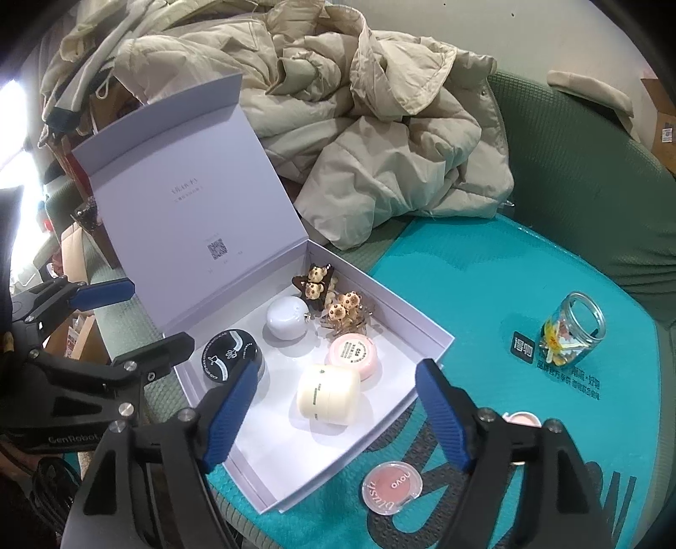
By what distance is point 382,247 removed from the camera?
401 millimetres

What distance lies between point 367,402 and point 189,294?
0.734 feet

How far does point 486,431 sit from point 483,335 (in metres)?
0.26

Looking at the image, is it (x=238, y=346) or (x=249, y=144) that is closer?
(x=238, y=346)

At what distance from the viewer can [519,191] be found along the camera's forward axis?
41.8 centimetres

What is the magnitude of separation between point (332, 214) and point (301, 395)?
9.93 inches

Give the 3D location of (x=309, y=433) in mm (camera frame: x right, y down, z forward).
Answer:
(-25, 135, 221)

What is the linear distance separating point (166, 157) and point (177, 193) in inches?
2.04

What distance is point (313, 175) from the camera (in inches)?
14.12

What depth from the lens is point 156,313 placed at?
9.54 inches

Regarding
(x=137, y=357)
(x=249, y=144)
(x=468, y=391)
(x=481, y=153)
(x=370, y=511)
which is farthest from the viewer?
(x=481, y=153)

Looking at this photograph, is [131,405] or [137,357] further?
[137,357]

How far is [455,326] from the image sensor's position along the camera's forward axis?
29.5 cm

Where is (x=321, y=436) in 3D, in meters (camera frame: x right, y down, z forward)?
(-0.014, 0.136, 0.219)

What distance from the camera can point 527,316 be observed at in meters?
0.29

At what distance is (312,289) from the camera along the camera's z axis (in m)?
0.29

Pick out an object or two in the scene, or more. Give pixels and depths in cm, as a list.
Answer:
- blush compact (393, 487): 17.8 cm
- box (427, 333): 24.3 cm

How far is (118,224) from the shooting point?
0.690 ft
